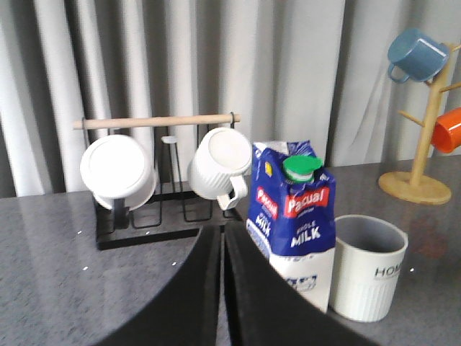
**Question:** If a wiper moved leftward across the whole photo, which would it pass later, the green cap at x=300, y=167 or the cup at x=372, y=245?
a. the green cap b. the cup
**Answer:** a

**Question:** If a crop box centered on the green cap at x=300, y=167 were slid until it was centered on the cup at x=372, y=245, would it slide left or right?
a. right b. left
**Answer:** a

